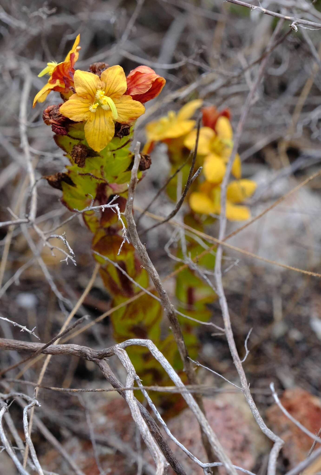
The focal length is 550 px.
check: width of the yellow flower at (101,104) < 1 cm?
Nope.
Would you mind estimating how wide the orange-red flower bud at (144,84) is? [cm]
1.3 cm.
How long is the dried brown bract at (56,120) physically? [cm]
1.2 cm.
